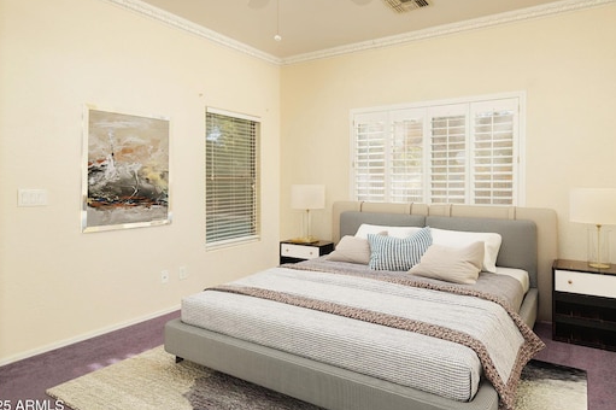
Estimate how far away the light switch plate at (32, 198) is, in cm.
301.6
